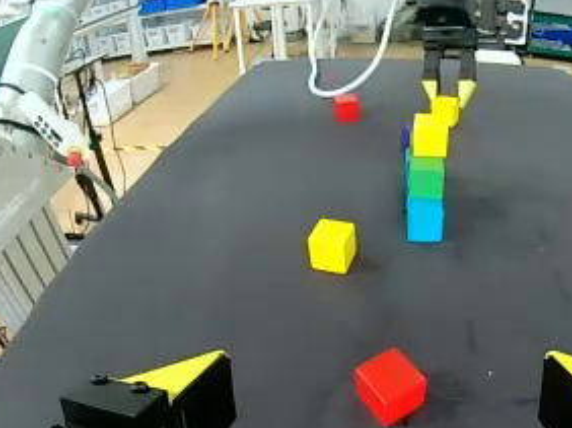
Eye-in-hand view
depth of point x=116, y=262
About 401mm
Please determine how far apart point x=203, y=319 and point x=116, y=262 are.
About 132mm
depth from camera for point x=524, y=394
About 224mm
